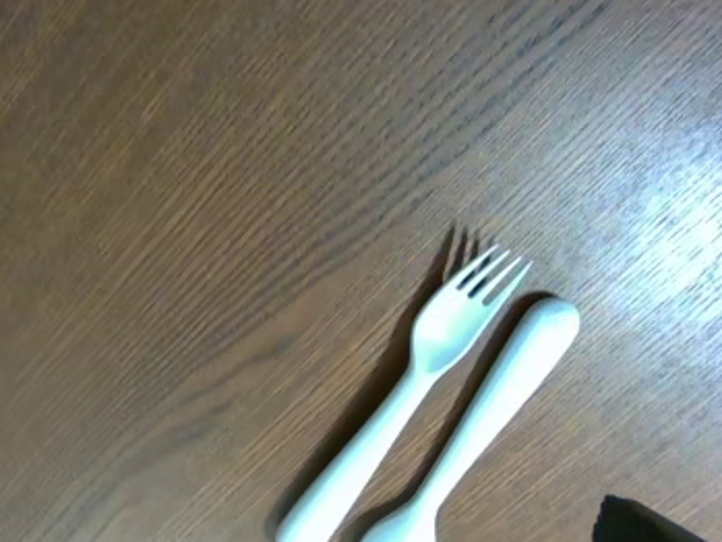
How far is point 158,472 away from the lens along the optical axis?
27.2 cm

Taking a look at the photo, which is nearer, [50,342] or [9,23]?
[9,23]

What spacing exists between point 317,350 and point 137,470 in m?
0.093

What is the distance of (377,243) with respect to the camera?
0.256 meters

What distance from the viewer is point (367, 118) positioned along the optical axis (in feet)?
0.789

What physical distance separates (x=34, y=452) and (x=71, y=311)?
68 millimetres

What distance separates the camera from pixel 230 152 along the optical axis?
0.772 ft

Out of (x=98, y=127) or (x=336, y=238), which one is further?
(x=336, y=238)

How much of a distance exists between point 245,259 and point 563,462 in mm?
163

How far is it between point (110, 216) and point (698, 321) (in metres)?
0.231

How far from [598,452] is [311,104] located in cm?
19.1

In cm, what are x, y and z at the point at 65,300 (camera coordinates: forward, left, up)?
(24.2, 11.3, -1.1)

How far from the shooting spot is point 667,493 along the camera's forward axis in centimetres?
31.7

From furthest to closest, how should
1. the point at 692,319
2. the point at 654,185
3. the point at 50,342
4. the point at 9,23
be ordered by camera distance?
the point at 692,319, the point at 654,185, the point at 50,342, the point at 9,23

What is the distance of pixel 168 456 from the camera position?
27.0 cm

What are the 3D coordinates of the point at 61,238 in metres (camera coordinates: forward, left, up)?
(0.234, 0.111, 0.012)

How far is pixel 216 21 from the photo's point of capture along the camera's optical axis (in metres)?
0.221

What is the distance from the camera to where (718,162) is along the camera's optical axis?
26.9 cm

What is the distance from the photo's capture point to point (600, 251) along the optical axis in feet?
0.894

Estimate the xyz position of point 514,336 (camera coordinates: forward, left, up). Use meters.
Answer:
(0.274, -0.057, -0.025)

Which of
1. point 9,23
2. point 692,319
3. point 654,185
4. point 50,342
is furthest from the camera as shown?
point 692,319

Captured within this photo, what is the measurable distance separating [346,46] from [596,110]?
91mm
